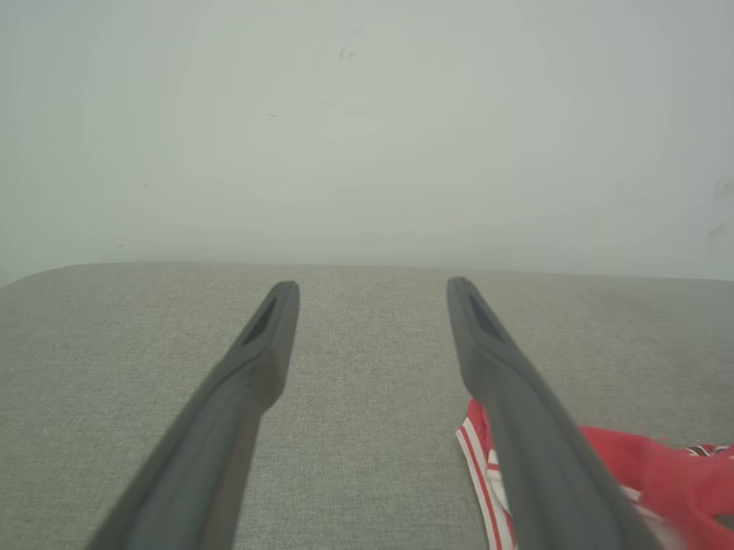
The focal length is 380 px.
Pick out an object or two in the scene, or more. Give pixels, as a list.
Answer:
- garment [691, 474]

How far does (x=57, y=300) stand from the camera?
413 millimetres

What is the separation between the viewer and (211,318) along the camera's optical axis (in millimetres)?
382

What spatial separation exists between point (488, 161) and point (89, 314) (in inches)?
22.81

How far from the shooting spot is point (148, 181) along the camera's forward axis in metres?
0.62

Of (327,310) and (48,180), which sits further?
(48,180)

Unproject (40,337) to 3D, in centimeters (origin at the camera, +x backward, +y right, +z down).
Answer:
(-35.7, -30.2, 5.8)

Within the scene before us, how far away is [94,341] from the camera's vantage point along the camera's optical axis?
351 mm

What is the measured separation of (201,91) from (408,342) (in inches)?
18.88

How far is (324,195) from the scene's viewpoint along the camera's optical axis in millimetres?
633

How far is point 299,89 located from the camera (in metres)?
0.55

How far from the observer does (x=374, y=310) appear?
0.41 metres

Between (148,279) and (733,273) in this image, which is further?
(733,273)

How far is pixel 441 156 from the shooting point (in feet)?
1.99

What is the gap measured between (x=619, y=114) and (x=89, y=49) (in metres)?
0.81

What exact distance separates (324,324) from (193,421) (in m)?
0.32

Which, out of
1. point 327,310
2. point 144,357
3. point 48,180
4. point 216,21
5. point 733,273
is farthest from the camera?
point 733,273

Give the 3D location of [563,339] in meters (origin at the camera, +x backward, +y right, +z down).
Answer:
(-0.370, 0.199, 0.066)
